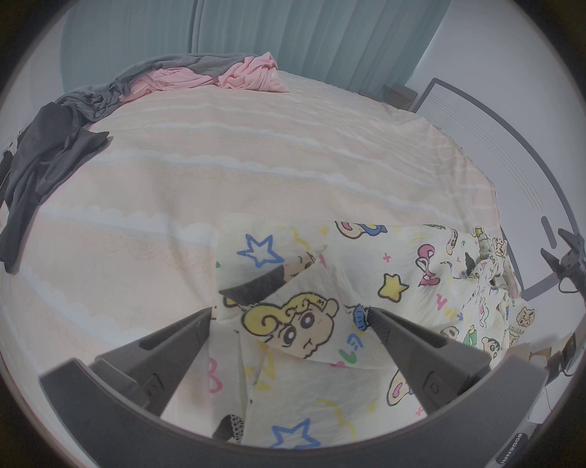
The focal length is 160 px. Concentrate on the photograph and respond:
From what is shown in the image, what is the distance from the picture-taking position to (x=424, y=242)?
0.412 feet

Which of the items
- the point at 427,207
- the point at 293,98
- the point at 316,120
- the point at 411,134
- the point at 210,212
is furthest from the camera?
the point at 411,134

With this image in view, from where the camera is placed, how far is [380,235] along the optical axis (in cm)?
12.1

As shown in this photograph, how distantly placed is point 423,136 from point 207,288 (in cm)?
84.5

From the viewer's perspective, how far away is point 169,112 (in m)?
0.175

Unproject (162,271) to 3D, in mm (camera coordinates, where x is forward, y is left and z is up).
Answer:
(79, 79, -23)

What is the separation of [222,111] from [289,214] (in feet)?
0.727

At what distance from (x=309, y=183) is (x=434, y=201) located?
0.823 feet

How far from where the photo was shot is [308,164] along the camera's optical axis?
164mm

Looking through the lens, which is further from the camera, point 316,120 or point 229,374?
point 316,120

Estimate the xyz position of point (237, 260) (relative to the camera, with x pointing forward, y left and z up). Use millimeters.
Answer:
(93, 33, -16)

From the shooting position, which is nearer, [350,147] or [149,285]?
[149,285]

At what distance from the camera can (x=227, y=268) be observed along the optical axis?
89mm

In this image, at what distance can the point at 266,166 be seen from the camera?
0.147 meters

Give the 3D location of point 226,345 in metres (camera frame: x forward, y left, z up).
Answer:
(0.069, 0.035, -0.059)

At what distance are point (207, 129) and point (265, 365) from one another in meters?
0.239

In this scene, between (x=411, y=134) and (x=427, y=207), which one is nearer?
(x=427, y=207)

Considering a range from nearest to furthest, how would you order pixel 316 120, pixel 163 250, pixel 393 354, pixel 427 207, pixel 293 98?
1. pixel 393 354
2. pixel 163 250
3. pixel 427 207
4. pixel 316 120
5. pixel 293 98

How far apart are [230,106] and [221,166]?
0.180 meters

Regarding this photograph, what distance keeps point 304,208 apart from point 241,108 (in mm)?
233

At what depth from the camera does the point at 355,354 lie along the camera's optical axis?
7.2cm

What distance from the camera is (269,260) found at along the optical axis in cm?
9.5

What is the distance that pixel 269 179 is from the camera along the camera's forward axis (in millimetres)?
137
